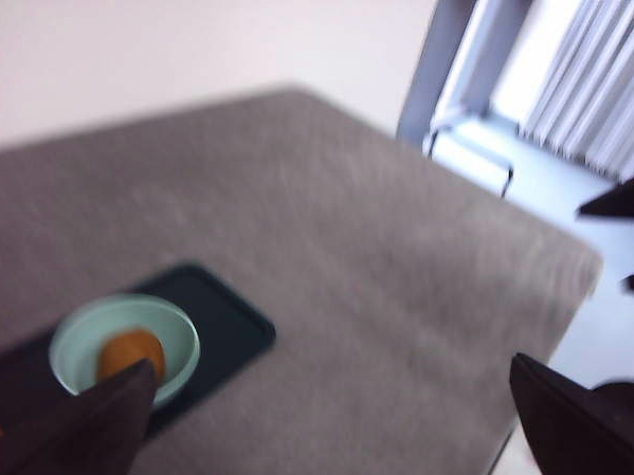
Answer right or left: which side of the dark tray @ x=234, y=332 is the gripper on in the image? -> right
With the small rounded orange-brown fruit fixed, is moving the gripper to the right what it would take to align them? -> no
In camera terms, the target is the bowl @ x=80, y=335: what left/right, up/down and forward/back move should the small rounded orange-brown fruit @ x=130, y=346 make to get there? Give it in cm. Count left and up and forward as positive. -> 5.2, 0.8, 1.2
